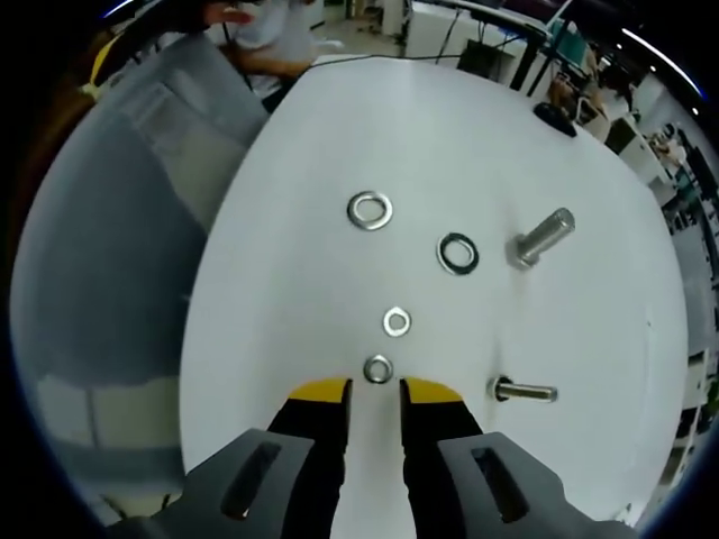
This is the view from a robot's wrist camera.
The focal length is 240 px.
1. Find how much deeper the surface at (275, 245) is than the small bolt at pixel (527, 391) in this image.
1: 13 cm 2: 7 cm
2: 7 cm
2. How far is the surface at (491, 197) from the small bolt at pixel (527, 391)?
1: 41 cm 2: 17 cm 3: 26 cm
2: 17 cm
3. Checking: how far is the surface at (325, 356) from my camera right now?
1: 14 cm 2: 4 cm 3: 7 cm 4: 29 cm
1: 14 cm
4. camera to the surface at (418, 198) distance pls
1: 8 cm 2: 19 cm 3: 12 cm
2: 19 cm
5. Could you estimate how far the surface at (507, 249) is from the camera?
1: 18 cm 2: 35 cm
1: 18 cm
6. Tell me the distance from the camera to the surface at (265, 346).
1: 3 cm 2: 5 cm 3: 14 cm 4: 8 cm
3: 14 cm
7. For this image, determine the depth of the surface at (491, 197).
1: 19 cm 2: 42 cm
1: 19 cm
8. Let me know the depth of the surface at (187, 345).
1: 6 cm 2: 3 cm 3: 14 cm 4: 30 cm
3: 14 cm
